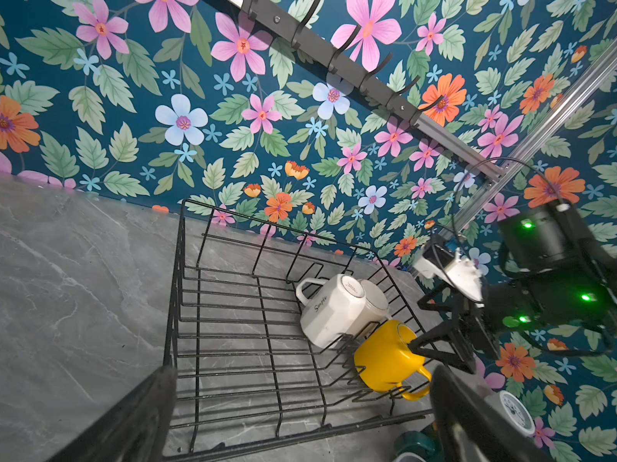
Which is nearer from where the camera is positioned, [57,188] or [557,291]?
[557,291]

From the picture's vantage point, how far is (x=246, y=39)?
1.434 ft

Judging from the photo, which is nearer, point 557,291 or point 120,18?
point 557,291

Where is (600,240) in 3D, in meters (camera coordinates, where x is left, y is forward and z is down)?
(-0.673, 0.607, 0.019)

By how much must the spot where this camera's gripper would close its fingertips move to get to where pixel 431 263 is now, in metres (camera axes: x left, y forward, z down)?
(-0.162, 0.245, -0.011)

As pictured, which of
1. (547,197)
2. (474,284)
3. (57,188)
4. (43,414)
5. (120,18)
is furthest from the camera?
(547,197)

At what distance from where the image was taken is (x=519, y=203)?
2.478ft

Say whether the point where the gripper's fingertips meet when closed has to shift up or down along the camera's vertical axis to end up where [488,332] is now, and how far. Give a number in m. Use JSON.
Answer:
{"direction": "down", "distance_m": 0.063}

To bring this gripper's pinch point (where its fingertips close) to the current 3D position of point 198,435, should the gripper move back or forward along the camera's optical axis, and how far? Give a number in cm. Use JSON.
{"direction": "forward", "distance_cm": 20.9}

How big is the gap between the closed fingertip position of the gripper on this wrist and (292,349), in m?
0.389

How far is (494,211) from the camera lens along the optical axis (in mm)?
807

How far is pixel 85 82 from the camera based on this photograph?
408 mm

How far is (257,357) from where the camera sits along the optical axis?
1.342ft

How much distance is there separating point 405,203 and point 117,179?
2.376 feet

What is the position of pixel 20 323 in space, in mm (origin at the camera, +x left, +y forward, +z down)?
(337, 293, 101)

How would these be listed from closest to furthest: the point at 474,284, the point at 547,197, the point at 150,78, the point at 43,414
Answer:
the point at 43,414, the point at 474,284, the point at 150,78, the point at 547,197

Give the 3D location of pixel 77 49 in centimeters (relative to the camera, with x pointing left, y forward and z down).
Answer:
(34.7, 38.4, -25.6)

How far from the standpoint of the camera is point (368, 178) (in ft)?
2.258

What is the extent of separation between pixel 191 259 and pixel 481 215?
2.807ft

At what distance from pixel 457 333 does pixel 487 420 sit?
284 millimetres

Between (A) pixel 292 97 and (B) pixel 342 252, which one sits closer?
(A) pixel 292 97

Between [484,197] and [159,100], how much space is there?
90.0 centimetres

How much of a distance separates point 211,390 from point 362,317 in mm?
273

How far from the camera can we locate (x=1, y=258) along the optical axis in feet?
1.090

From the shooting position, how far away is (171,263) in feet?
1.512

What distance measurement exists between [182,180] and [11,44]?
283mm

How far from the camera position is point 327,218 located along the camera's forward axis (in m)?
0.727
